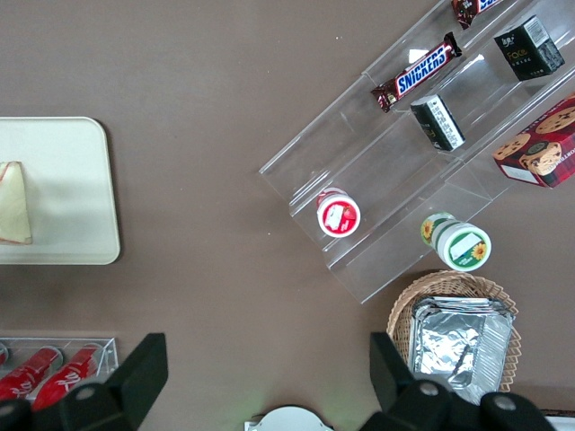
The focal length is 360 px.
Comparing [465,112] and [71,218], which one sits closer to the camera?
[465,112]

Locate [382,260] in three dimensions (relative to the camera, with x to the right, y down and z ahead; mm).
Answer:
(143, 77, 572)

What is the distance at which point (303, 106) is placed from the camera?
22.06 inches

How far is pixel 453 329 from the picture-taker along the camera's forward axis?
1.881 feet

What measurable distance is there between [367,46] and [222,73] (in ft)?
0.732

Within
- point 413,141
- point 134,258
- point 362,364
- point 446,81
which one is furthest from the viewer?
point 362,364

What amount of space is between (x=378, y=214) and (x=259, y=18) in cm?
35.5

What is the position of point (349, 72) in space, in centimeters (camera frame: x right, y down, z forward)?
(8.7, -21.6, 54.7)

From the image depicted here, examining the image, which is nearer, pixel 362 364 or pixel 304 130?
pixel 304 130

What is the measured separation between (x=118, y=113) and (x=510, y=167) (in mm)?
576

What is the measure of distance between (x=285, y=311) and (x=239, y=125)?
1.106 feet

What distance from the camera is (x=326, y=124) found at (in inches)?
22.16

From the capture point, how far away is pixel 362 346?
0.679 m

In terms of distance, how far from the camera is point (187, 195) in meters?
0.600

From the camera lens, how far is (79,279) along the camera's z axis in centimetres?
64.7

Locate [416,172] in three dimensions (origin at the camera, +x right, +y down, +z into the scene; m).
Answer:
(0.203, -0.066, 0.587)

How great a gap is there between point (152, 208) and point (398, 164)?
1.375 feet

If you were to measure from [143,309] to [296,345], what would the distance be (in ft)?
0.955

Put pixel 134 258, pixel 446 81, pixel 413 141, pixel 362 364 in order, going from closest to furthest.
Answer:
pixel 446 81, pixel 413 141, pixel 134 258, pixel 362 364

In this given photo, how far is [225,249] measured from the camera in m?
0.622

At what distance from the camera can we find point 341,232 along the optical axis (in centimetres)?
41.9

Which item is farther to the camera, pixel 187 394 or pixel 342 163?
pixel 187 394

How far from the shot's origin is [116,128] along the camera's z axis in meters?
0.577
